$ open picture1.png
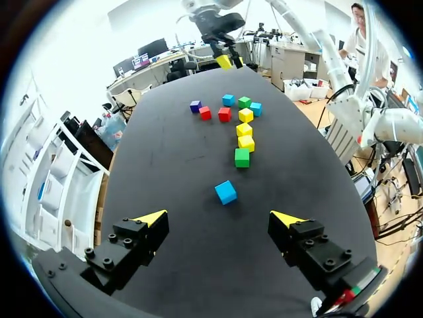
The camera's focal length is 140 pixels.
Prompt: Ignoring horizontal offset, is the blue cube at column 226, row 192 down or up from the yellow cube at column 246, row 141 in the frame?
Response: down

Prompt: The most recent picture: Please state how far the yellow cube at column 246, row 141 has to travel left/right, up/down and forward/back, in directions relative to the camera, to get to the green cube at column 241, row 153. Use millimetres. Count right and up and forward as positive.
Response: -14, -28, -15

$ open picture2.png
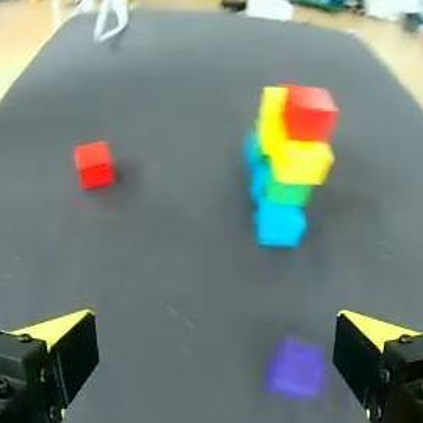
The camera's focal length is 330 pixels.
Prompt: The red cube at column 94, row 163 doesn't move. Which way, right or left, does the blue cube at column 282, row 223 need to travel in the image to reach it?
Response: left

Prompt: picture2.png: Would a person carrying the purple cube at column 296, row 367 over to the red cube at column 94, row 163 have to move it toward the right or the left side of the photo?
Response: left

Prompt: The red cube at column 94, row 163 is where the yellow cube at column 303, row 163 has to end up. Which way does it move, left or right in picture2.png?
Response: left

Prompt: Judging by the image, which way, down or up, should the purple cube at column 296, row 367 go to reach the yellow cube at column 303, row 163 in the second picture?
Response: up

